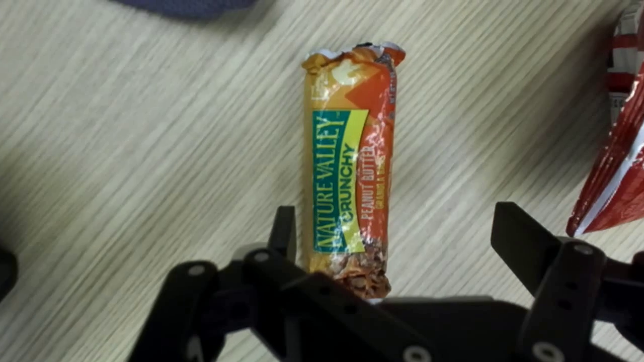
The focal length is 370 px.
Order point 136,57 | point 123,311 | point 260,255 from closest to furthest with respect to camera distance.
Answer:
point 260,255, point 136,57, point 123,311

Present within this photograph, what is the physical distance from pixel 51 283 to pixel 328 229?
144 millimetres

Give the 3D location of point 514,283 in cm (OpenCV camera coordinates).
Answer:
(11.1, 6.3, 21.6)

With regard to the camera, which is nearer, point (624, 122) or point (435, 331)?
point (435, 331)

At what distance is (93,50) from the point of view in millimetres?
170

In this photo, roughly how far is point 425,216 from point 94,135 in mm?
173

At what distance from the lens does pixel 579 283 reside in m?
0.090

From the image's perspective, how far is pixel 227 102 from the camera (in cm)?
18.0

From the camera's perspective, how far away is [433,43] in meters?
0.186

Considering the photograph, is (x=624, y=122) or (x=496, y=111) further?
(x=496, y=111)

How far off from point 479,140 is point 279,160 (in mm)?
108

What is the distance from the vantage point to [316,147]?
164 millimetres

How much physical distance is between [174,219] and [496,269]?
0.594 ft

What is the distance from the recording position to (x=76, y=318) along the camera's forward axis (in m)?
0.190

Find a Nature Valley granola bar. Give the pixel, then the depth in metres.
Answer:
(347, 150), 0.163 metres

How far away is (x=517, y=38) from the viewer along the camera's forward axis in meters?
0.191

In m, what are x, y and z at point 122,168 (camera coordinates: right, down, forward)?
(-0.099, -0.004, 0.180)

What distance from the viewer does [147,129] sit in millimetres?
178
